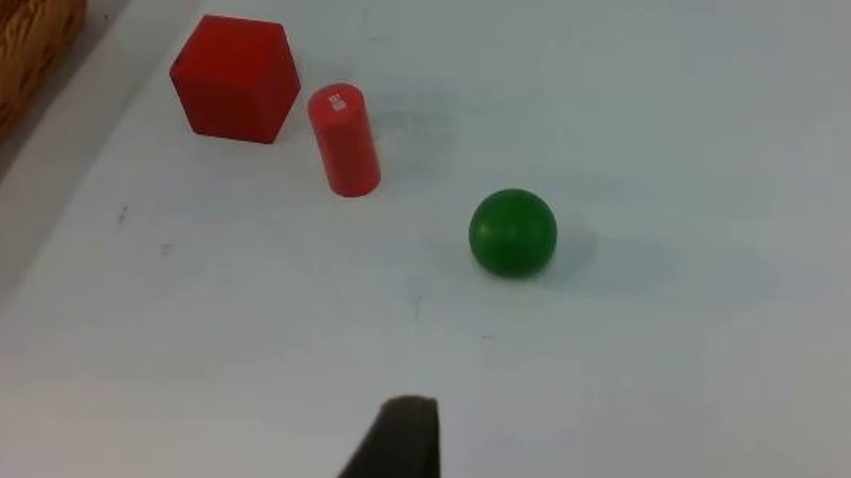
**How far do you reckon the cube near [234, 80] is from the green ball near [513, 234]? [millimeters] Format: JSON**
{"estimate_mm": 176}

**the cylinder near [344, 138], width
[millimeters] Format: JSON**
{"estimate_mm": 28}

**the green ball near [513, 234] broader than 80 mm
Format: JSON**
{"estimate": false}

